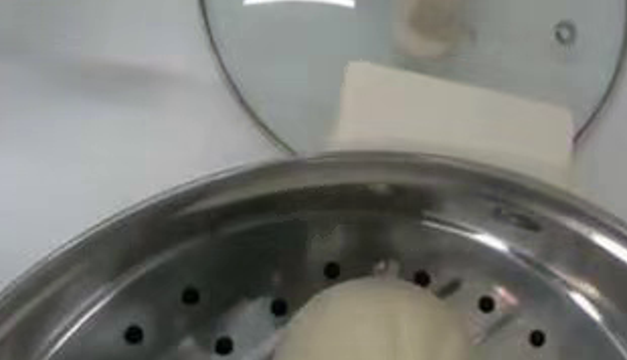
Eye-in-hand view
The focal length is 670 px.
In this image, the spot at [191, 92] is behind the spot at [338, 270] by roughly 16cm.
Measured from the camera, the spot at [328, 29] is 43cm away.
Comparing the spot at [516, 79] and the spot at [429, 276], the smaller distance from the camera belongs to the spot at [429, 276].
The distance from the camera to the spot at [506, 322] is 25cm.
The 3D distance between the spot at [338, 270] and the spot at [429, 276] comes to 4cm.
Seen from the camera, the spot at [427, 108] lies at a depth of 22cm.
